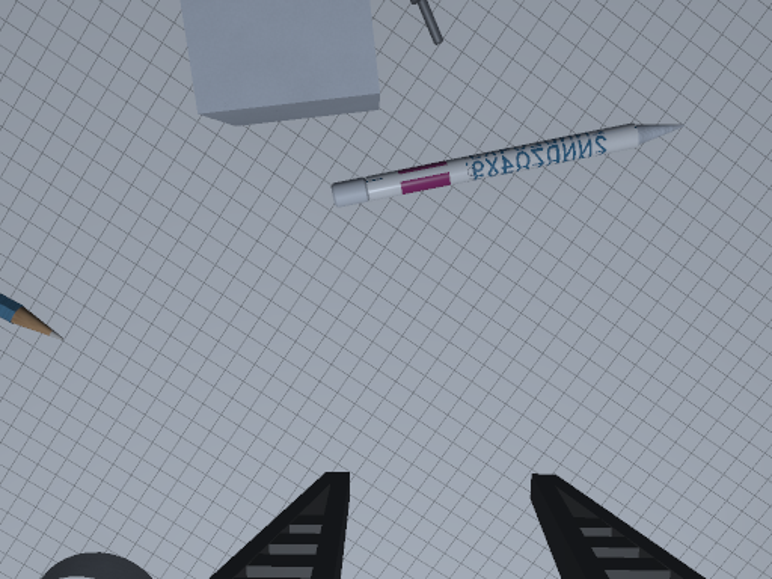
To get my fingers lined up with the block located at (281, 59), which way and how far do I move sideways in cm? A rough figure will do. left 4
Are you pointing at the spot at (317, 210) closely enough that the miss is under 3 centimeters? no
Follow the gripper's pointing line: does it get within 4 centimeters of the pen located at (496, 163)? no
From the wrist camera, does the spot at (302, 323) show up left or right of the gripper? left
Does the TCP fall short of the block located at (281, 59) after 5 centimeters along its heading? yes
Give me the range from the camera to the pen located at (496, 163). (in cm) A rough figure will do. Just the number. 27
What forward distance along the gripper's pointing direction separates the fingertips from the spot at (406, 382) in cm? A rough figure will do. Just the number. 16
